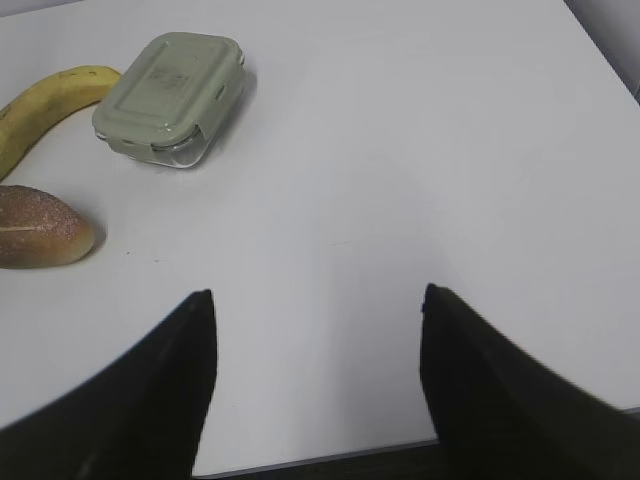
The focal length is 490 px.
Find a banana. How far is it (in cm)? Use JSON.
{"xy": [45, 106], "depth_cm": 50.2}
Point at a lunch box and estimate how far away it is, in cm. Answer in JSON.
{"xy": [172, 95], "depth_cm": 42.9}
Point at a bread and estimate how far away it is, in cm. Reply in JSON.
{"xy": [39, 229], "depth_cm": 38.0}
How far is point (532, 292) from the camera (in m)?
0.351
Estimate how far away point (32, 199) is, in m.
0.388
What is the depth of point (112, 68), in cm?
52.1
